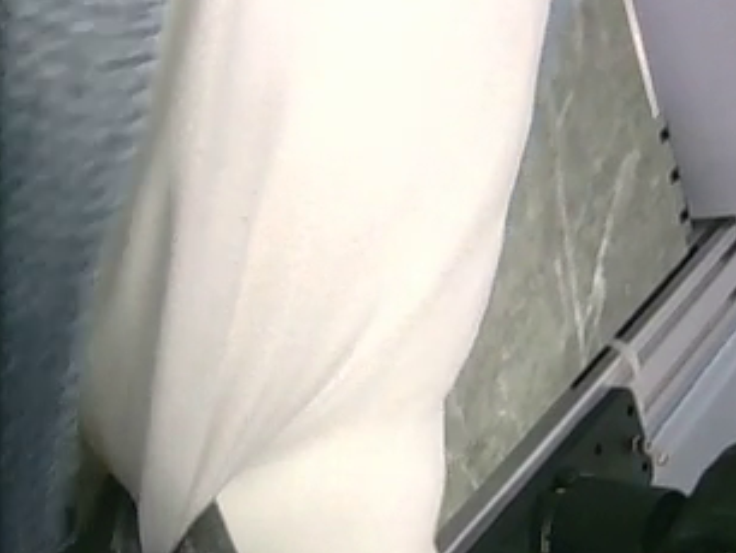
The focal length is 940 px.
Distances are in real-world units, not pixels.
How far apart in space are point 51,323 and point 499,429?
408 millimetres

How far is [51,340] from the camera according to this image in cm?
11.6

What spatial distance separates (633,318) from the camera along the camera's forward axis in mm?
613

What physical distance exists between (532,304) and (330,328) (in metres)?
0.393

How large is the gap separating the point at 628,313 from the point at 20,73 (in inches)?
21.09

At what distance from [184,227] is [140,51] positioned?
22 millimetres

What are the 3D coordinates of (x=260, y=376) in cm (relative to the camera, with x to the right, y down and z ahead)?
(-1.5, 1.4, 13.3)

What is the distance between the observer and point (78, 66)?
11.2 centimetres

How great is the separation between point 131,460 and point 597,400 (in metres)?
0.475

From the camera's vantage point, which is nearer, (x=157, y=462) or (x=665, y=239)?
(x=157, y=462)

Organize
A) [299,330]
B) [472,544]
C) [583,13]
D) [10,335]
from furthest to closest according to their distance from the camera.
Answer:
[583,13], [472,544], [299,330], [10,335]

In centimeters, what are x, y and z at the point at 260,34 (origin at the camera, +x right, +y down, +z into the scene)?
(-1.4, -3.2, 12.7)

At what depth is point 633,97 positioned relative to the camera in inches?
24.36

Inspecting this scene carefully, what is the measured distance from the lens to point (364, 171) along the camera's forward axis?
14.7cm

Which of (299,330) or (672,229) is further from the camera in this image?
(672,229)

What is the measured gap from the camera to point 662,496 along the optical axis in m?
0.481

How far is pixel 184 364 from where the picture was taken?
0.394 feet

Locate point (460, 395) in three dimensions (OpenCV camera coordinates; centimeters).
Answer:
(4.5, 6.0, 47.8)

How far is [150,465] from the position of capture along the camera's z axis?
11.8cm

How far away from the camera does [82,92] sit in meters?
0.112

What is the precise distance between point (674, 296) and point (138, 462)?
56.9 cm

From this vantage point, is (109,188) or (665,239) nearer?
(109,188)

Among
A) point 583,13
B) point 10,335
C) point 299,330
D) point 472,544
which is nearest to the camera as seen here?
point 10,335
